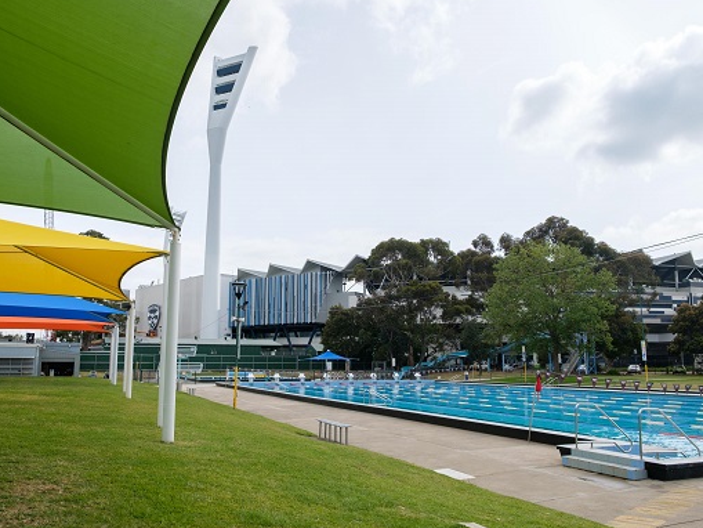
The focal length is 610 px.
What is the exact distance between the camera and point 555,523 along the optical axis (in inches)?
255

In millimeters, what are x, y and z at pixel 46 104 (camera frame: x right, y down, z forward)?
(-2229, -1165, 4453)

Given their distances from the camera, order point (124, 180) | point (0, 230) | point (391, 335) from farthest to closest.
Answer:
point (391, 335), point (0, 230), point (124, 180)

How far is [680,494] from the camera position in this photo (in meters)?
8.52

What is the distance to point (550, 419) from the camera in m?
23.2

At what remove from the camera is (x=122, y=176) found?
5.69m

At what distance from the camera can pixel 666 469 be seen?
9396 millimetres

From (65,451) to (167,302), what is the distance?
2.69 metres

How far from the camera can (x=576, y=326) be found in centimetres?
4442

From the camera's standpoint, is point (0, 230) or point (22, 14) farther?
point (0, 230)

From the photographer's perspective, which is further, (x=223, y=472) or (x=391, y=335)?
(x=391, y=335)

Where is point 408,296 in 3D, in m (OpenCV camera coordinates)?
(5.29, 3.04, 57.35)

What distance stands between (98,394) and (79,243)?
828 cm

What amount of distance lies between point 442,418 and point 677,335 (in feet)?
148

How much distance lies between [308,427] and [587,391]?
76.7ft

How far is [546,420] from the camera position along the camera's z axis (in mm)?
22684

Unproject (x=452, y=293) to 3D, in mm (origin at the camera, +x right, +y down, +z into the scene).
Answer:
(11022, 3254, 67204)

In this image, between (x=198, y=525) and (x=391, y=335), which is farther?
(x=391, y=335)

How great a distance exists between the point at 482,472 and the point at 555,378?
37.9 metres

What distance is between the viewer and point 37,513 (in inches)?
177

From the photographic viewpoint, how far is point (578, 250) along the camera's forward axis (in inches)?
1890

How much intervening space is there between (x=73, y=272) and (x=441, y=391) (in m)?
28.5

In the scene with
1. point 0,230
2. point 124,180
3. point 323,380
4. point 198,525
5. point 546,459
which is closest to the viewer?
point 198,525
